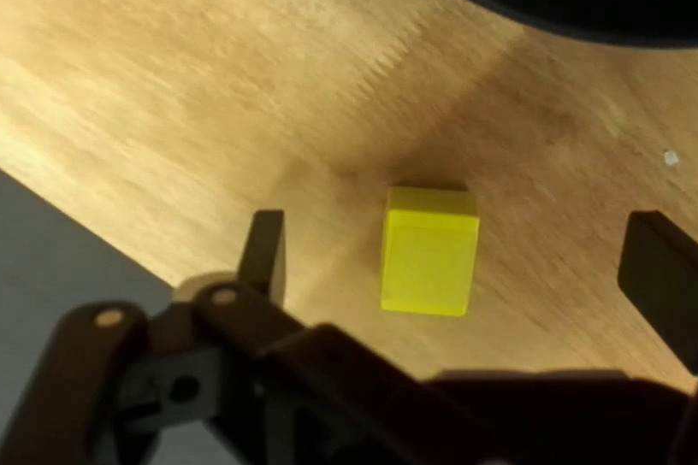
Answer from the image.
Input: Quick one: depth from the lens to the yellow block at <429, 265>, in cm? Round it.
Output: about 19 cm
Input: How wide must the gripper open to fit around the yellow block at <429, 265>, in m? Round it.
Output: about 0.03 m
